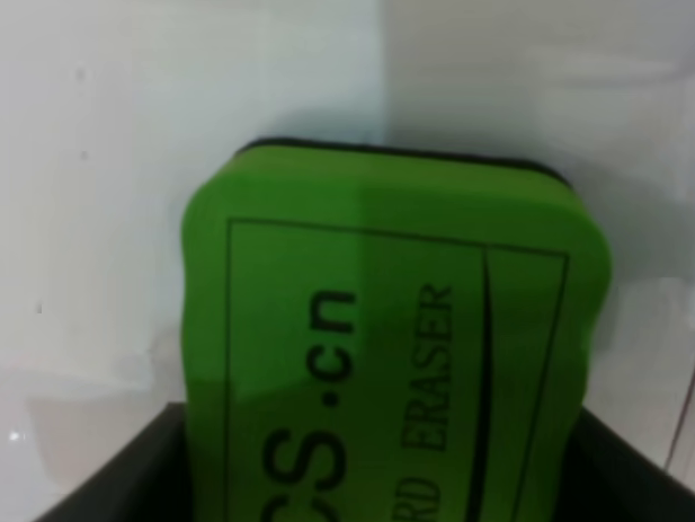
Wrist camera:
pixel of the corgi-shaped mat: not in this picture
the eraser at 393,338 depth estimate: 10cm
